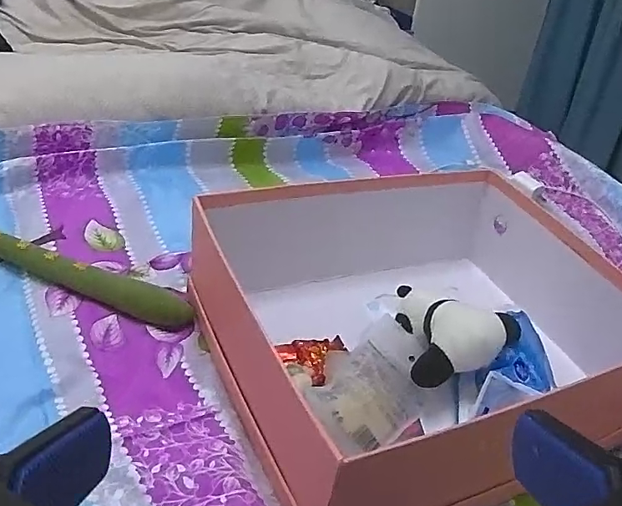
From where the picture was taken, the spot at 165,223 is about 27.4 inches away.
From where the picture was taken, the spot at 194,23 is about 43.0 inches away.
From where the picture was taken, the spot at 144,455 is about 17.2 inches away.
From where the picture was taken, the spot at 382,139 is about 36.5 inches away.
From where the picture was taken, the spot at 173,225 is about 27.3 inches away.
